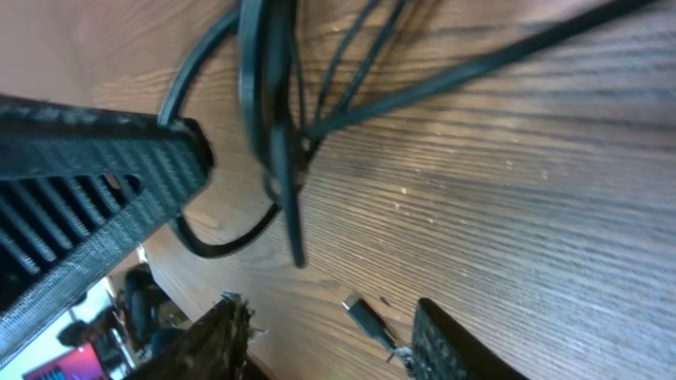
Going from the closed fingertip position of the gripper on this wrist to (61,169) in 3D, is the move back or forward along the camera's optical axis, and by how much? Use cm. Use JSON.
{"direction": "back", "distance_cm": 1.7}

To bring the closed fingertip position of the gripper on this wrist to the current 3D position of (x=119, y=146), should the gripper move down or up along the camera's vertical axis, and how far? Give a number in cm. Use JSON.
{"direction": "up", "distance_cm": 4.5}

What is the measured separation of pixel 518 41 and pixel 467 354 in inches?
4.11

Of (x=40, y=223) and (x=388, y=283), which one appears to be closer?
(x=40, y=223)

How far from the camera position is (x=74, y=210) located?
3.28 inches

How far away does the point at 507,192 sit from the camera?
13.5 centimetres

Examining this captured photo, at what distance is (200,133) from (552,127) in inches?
4.50

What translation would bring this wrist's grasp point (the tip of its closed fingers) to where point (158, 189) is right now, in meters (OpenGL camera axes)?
(-0.044, 0.035, 0.008)

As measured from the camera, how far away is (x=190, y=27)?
11.06 inches

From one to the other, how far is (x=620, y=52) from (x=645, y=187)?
0.137 ft

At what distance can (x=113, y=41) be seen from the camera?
44.4 centimetres

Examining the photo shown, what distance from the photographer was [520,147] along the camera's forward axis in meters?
0.127

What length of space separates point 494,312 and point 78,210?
0.536 feet

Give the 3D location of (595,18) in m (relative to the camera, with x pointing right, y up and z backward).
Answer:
(0.077, 0.050, -0.101)

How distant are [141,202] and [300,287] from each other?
21.3 centimetres

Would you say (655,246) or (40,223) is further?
(655,246)

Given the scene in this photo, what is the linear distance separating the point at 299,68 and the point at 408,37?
0.249ft

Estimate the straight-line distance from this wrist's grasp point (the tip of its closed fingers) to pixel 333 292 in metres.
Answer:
0.160

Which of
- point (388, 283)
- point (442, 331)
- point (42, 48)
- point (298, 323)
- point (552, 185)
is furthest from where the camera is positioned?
point (42, 48)

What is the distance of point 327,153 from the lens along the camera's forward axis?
0.674ft

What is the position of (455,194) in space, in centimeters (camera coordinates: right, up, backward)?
(5.4, -0.3, -15.3)

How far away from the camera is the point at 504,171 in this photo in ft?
0.440

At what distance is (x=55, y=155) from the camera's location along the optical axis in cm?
7.6

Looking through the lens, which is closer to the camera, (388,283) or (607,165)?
(607,165)

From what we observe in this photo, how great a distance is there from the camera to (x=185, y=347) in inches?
2.54

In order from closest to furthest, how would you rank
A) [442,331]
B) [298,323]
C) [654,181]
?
[442,331], [654,181], [298,323]

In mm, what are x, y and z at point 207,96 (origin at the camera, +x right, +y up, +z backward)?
(-111, 80, -296)
